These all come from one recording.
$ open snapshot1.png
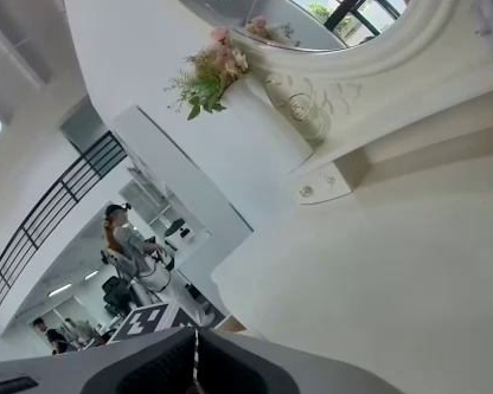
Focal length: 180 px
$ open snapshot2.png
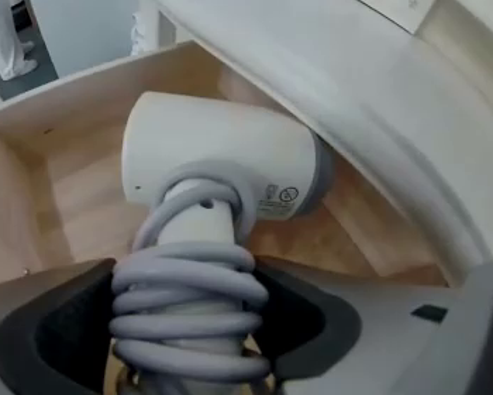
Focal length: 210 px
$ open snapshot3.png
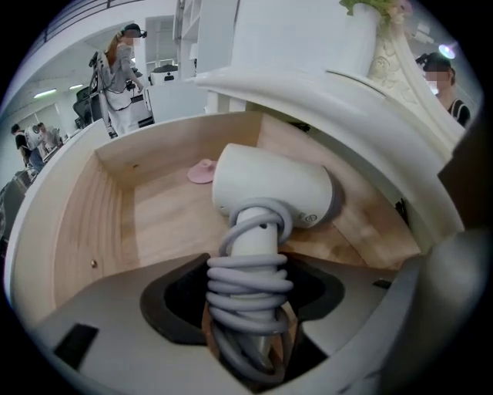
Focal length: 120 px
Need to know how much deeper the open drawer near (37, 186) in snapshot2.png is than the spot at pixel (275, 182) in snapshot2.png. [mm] Seen from the camera, the open drawer near (37, 186) in snapshot2.png lies further off than the spot at pixel (275, 182) in snapshot2.png by about 26 millimeters.
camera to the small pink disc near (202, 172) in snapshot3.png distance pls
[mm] The range from the camera to the small pink disc near (202, 172) in snapshot3.png is 160 millimeters.
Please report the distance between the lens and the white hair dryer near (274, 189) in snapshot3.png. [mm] The z-distance from the camera to the white hair dryer near (274, 189) in snapshot3.png is 87 millimeters.
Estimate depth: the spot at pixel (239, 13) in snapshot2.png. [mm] The spot at pixel (239, 13) in snapshot2.png appears at a camera distance of 111 millimeters.
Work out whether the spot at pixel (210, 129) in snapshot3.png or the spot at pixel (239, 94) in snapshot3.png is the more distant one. Measured from the camera, the farther of the spot at pixel (210, 129) in snapshot3.png and the spot at pixel (239, 94) in snapshot3.png is the spot at pixel (210, 129) in snapshot3.png.
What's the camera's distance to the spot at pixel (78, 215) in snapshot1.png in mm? The range from the camera to the spot at pixel (78, 215) in snapshot1.png is 2490 millimeters.
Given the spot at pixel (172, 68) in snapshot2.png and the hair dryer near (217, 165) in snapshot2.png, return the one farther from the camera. Of the spot at pixel (172, 68) in snapshot2.png and the hair dryer near (217, 165) in snapshot2.png, the one with the larger depth is the spot at pixel (172, 68) in snapshot2.png.
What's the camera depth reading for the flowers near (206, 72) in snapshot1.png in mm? The z-distance from the camera to the flowers near (206, 72) in snapshot1.png is 346 millimeters.
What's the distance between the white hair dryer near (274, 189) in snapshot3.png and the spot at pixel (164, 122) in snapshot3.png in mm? The estimated distance from the spot at pixel (164, 122) in snapshot3.png to the white hair dryer near (274, 189) in snapshot3.png is 142 millimeters.
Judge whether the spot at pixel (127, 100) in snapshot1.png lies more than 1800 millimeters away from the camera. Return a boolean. False
